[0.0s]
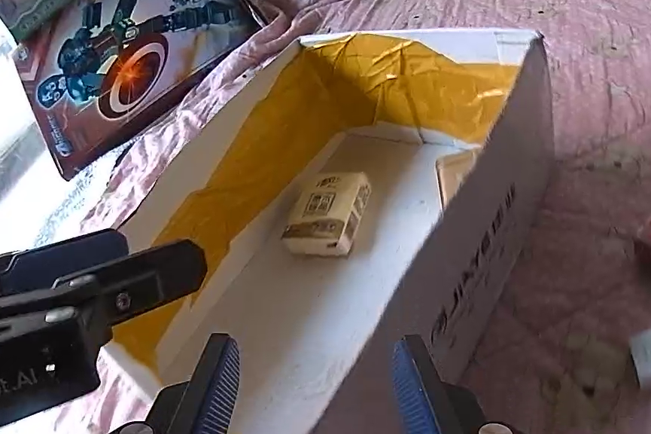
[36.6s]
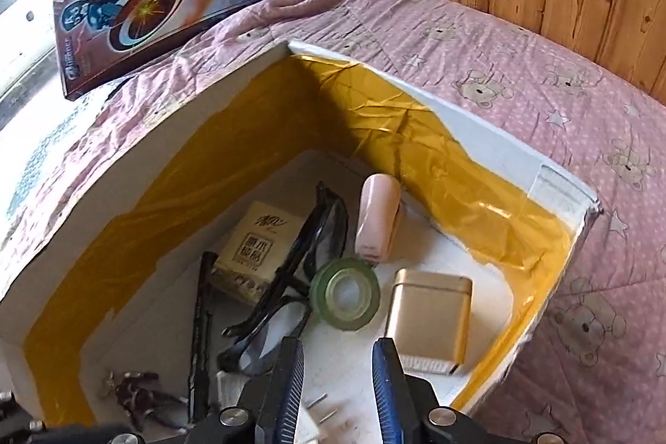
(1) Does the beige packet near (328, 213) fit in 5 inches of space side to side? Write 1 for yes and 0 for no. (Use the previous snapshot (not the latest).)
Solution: 1
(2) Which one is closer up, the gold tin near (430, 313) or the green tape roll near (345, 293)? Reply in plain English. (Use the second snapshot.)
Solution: Checking the gold tin near (430, 313) against the green tape roll near (345, 293), the one with less depth is the gold tin.
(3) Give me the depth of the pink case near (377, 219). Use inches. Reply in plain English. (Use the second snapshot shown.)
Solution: The z-distance from the camera to the pink case near (377, 219) is 9.5 inches.
